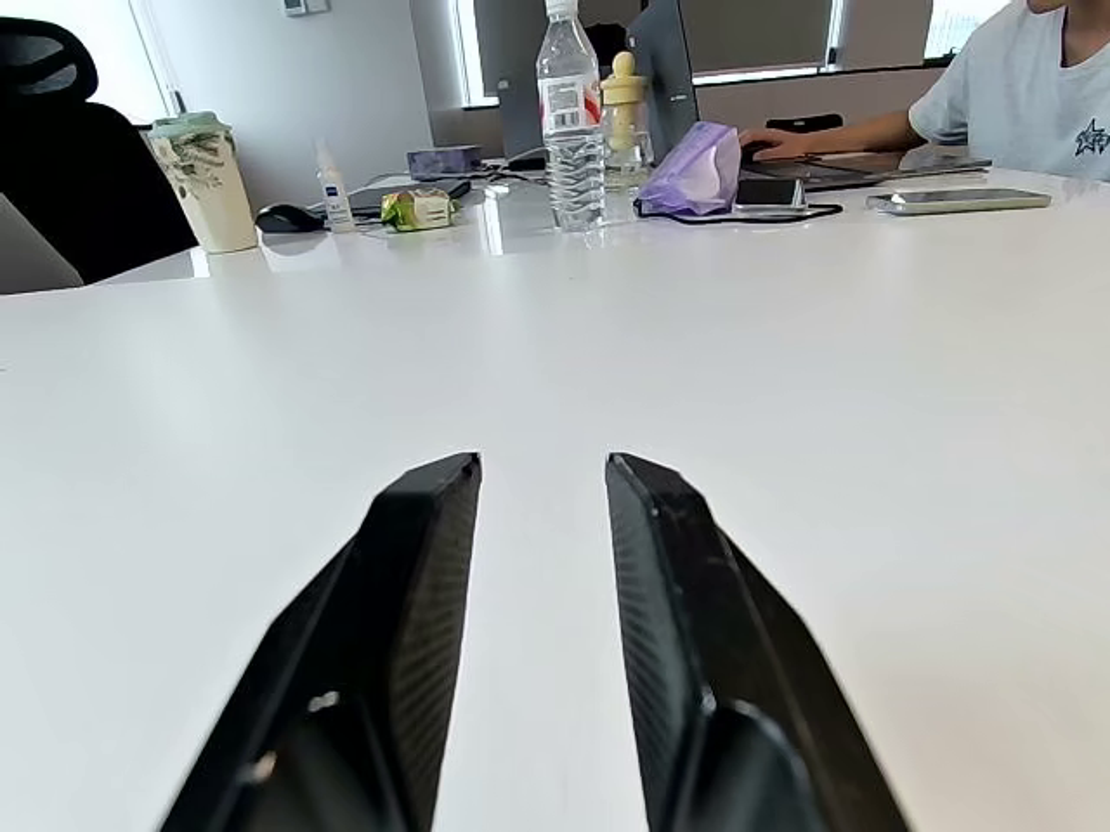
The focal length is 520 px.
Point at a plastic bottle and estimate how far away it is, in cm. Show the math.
Pixel: (568, 78)
Opposite edges: (541, 117), (601, 112)
Apparent size = √((601 − 541)² + (117 − 112)²) = 60 px
Real size ≈ 6.7 cm
Depth = focal length × real size / apparent size = 520 × 6.7 / 60 = 58.1 cm
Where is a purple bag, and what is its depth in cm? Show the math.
Pixel: (696, 181)
Opposite edges: (659, 166), (737, 169)
Apparent size = √((737 − 659)² + (169 − 166)²) = 78 px
Real size ≈ 10.0 cm
Depth = focal length × real size / apparent size = 520 × 10.0 / 78 = 66.7 cm
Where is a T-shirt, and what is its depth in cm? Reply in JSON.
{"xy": [1027, 111], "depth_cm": 82.4}
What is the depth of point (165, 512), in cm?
22.3
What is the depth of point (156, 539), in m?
0.209
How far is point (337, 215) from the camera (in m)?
0.768
